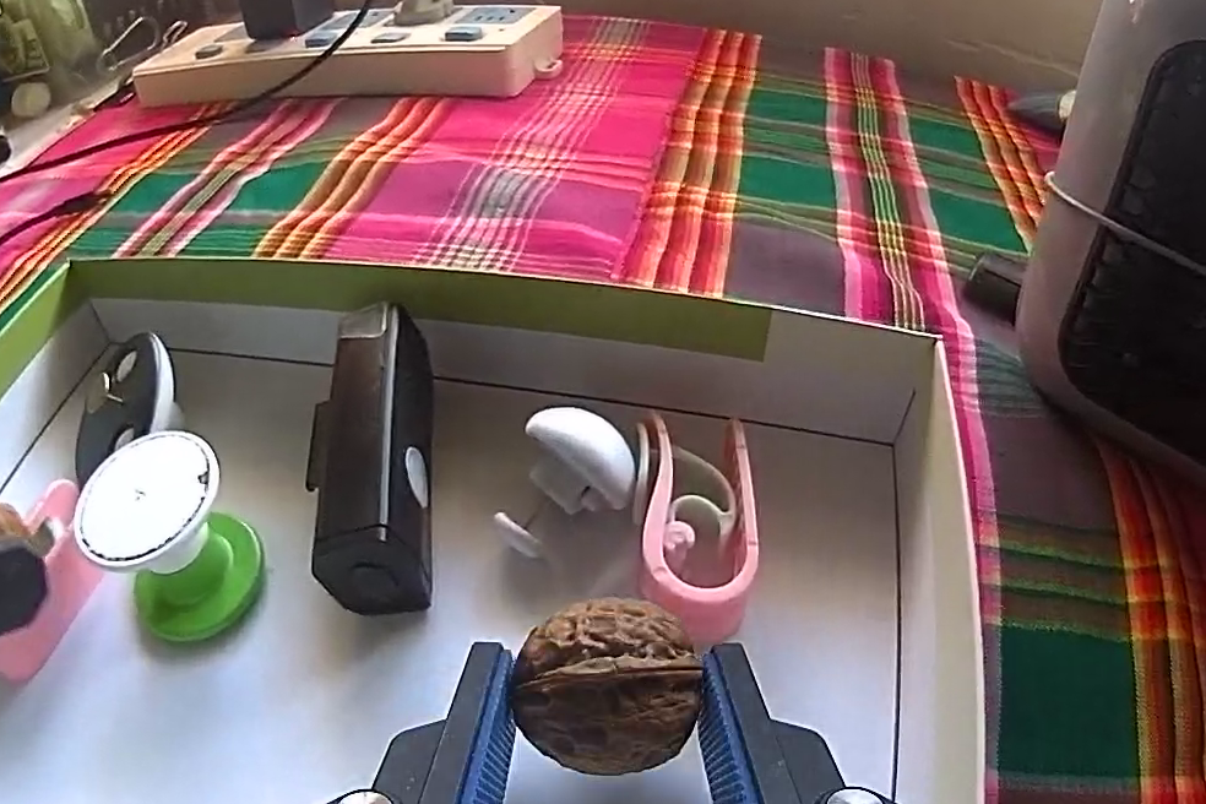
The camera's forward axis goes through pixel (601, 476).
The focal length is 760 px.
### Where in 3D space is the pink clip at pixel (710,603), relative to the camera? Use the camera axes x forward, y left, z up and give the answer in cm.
(12.9, -1.9, -2.2)

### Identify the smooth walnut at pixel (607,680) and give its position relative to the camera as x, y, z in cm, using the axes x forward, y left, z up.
(10.7, -0.1, -2.9)

